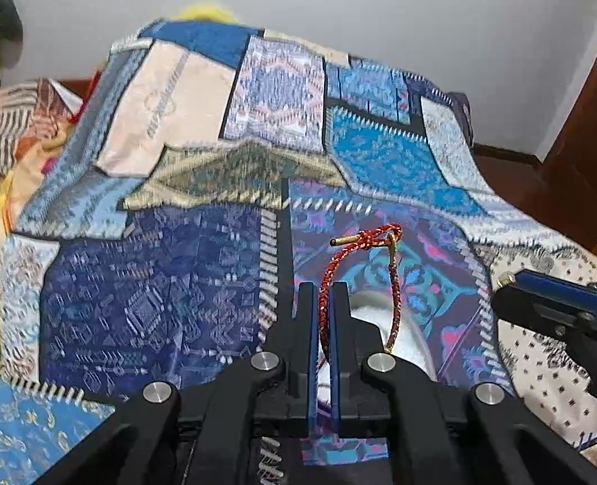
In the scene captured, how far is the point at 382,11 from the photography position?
118.7 cm

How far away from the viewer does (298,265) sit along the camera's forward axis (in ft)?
0.898

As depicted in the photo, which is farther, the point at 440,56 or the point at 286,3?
the point at 440,56

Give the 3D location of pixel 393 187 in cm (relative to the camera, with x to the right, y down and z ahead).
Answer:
(13.5, -7.7, 47.9)

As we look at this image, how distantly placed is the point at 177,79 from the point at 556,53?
6.641ft

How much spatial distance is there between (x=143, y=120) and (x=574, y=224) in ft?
7.134

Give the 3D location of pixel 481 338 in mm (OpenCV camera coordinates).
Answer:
(164, 92, 278)

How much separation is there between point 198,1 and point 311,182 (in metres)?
1.180

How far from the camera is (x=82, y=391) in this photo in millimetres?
207

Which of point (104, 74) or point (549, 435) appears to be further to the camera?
point (104, 74)

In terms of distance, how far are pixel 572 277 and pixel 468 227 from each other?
0.153m

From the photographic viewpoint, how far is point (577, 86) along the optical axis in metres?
1.460

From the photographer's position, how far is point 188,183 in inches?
14.72

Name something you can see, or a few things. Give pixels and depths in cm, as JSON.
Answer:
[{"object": "bedspread", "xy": [189, 294], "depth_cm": 23.7}]

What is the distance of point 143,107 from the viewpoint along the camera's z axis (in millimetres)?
452

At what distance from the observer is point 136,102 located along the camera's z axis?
1.468 ft

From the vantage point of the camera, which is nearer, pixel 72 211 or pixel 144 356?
pixel 144 356

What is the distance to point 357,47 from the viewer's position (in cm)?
131.2
